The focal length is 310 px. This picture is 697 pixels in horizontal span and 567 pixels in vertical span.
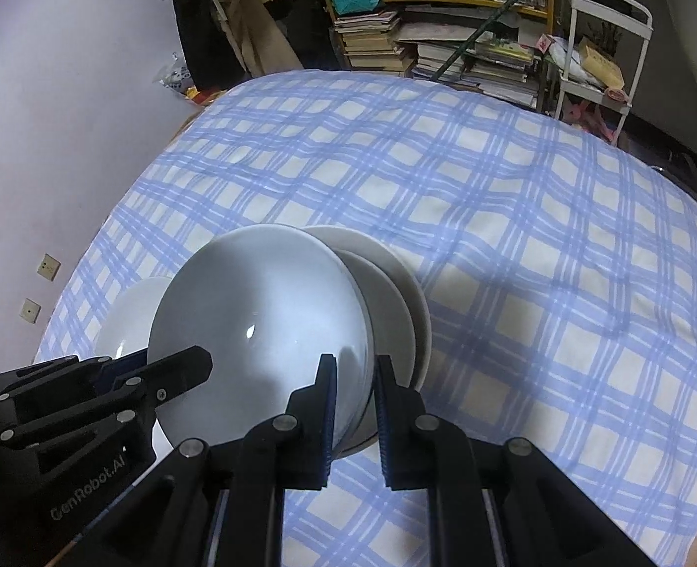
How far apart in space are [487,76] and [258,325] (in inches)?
37.83

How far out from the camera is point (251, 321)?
15.0cm

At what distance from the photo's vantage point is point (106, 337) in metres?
0.232

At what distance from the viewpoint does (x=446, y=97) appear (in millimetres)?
284

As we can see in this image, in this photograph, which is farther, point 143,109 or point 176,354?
point 143,109

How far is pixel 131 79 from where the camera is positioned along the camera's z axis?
2.278 feet

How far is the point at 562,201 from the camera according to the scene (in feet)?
0.640

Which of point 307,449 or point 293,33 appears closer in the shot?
point 307,449

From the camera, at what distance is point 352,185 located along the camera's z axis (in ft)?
0.814

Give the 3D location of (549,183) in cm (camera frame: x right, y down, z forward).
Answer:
(16.7, -8.4, 20.5)

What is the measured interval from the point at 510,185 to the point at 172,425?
10.74 inches

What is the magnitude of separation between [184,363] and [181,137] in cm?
43.4

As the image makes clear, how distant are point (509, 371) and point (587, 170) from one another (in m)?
0.203

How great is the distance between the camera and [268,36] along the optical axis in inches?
28.88

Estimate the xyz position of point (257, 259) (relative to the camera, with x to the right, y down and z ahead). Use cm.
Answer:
(-4.2, -1.1, 13.7)

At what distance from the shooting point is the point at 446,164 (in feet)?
0.783

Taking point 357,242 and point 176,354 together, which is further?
point 357,242
